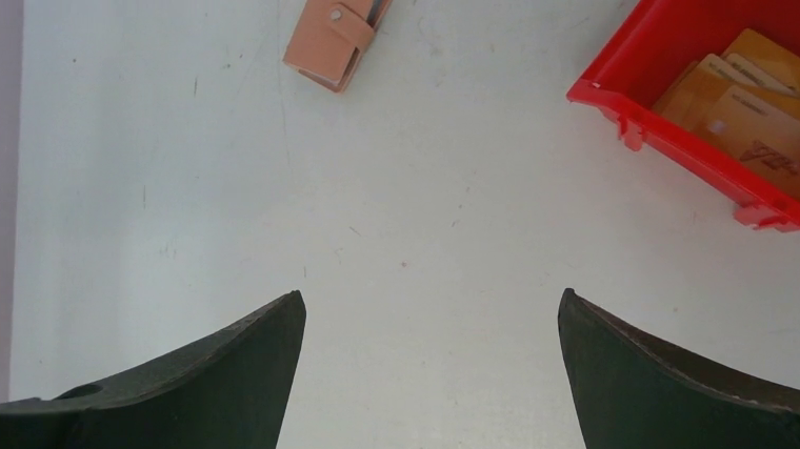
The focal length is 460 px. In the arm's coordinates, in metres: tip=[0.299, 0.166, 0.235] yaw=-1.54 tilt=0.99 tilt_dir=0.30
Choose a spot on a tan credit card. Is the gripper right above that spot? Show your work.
Tan credit card: pixel (757, 134)
Going straight down, the gripper lands at: (539, 286)
Error right in the picture ≈ 0.146 m
Error up in the picture ≈ 0.103 m
Picture right, in the arm's axes = (cos(yaw), sin(yaw)) = (cos(-1.54), sin(-1.54)) = (0.031, -1.000)
Picture up, in the arm's axes = (-sin(yaw), cos(yaw)) = (1.000, 0.031)
Move = error right × picture right + error up × picture up = 0.146 × (0.031, -1.000) + 0.103 × (1.000, 0.031) = (0.108, -0.143) m
New position = tip + move = (0.299, 0.166) + (0.108, -0.143) = (0.407, 0.023) m
Distance to move = √(0.108² + (-0.143)²) = 0.179 m
Lined up (within 0.02 m)? 0.179 ≥ 0.02, so no
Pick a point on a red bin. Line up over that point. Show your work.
Red bin: pixel (674, 31)
Going straight down, the gripper lands at: (539, 286)
Error right in the picture ≈ 0.099 m
Error up in the picture ≈ 0.178 m
Picture right, in the arm's axes = (cos(yaw), sin(yaw)) = (cos(-1.54), sin(-1.54)) = (0.031, -1.000)
Picture up, in the arm's axes = (-sin(yaw), cos(yaw)) = (1.000, 0.031)
Move = error right × picture right + error up × picture up = 0.099 × (0.031, -1.000) + 0.178 × (1.000, 0.031) = (0.181, -0.093) m
New position = tip + move = (0.299, 0.166) + (0.181, -0.093) = (0.480, 0.073) m
Distance to move = √(0.181² + (-0.093)²) = 0.203 m
Already lined up (within 0.02 m)? 0.203 ≥ 0.02, so no
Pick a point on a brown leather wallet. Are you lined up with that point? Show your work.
Brown leather wallet: pixel (339, 23)
Going straight down, the gripper lands at: (539, 286)
Error right in the picture ≈ -0.166 m
Error up in the picture ≈ 0.232 m
Picture right, in the arm's axes = (cos(yaw), sin(yaw)) = (cos(-1.54), sin(-1.54)) = (0.031, -1.000)
Picture up, in the arm's axes = (-sin(yaw), cos(yaw)) = (1.000, 0.031)
Move = error right × picture right + error up × picture up = -0.166 × (0.031, -1.000) + 0.232 × (1.000, 0.031) = (0.227, 0.173) m
New position = tip + move = (0.299, 0.166) + (0.227, 0.173) = (0.526, 0.339) m
Distance to move = √(0.227² + 0.173²) = 0.285 m
Lined up (within 0.02 m)? 0.285 ≥ 0.02, so no
